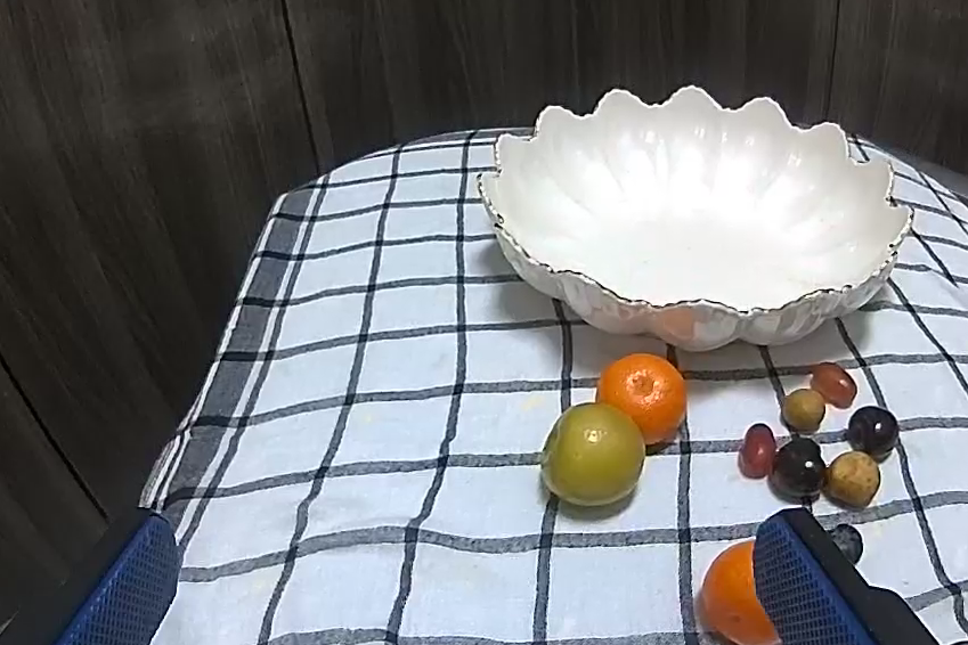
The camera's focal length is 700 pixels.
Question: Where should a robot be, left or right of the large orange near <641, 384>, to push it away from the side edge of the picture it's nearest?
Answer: right

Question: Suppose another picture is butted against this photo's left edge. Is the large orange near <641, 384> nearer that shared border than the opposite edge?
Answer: no

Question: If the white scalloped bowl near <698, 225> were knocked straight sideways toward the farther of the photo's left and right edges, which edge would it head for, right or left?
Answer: left

